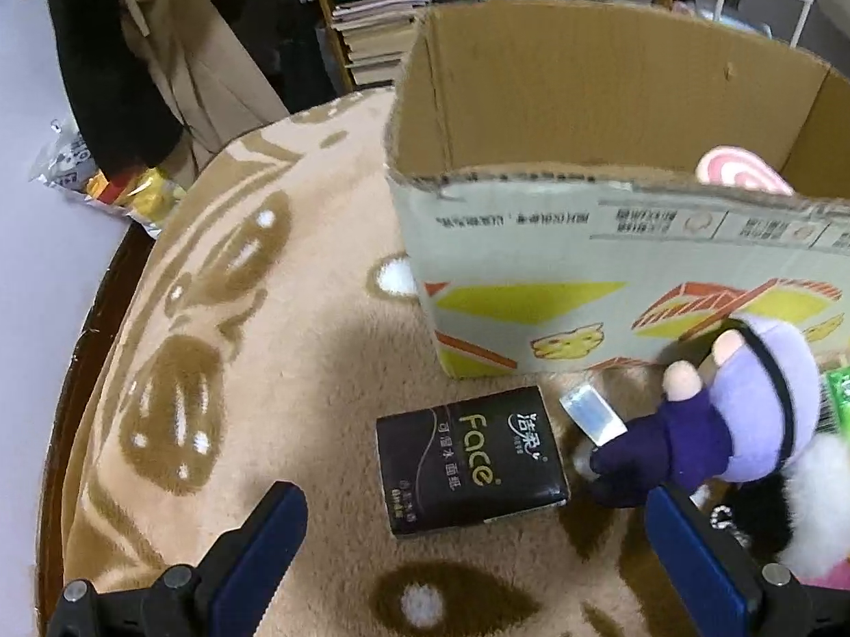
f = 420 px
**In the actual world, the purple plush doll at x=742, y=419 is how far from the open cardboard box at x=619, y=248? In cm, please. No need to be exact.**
7 centimetres.

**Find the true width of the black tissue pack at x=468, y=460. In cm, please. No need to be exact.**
4 centimetres.

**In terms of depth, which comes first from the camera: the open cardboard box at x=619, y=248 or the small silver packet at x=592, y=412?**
The open cardboard box.

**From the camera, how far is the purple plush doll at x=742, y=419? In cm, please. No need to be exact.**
12 centimetres.

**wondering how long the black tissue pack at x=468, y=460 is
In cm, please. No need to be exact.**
6 centimetres.

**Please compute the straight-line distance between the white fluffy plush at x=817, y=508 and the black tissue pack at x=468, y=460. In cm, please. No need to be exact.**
14 centimetres.

